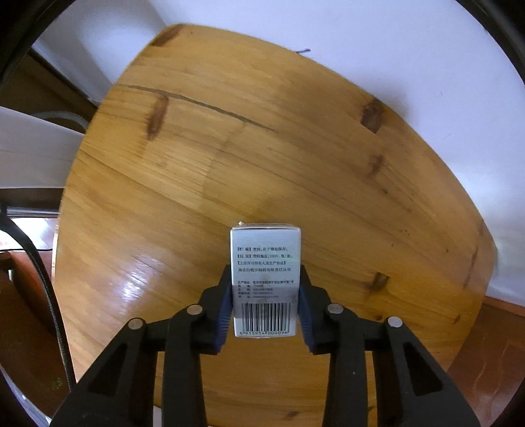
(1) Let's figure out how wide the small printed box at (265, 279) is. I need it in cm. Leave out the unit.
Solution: 3.4
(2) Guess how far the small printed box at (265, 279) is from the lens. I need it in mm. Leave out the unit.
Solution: 97
